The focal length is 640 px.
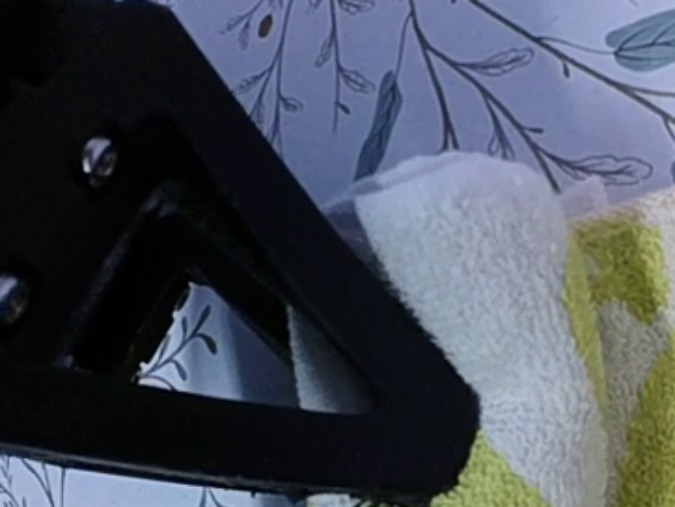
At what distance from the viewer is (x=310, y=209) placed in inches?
3.52

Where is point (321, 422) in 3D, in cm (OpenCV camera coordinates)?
(-0.2, 2.2, 8.2)

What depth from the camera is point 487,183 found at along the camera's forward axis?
0.085 metres

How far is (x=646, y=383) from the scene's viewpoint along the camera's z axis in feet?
0.299

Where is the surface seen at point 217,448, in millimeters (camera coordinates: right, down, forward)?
(-16, 24, 78)

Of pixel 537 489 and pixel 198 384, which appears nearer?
pixel 537 489

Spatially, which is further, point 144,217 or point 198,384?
point 198,384

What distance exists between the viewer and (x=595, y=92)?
0.119 m

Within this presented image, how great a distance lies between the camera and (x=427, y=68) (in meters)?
0.145

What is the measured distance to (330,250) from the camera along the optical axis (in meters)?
0.089

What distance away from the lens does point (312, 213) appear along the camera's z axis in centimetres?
8.9

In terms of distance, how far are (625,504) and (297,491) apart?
5.3 cm

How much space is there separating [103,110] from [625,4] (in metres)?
0.105

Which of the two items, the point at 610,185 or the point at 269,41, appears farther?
the point at 269,41

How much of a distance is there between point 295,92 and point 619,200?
94 millimetres

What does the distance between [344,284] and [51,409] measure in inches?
1.67

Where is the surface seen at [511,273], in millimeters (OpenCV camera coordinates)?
(23, 3, 83)

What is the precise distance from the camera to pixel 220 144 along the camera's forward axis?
8.7cm

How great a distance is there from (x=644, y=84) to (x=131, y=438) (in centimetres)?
11.0

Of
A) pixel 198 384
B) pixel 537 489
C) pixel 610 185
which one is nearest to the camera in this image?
pixel 537 489

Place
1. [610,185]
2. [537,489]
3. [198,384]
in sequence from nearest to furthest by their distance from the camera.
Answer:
[537,489]
[610,185]
[198,384]

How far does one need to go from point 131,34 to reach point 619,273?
0.084 metres

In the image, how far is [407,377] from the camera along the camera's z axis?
0.085 m
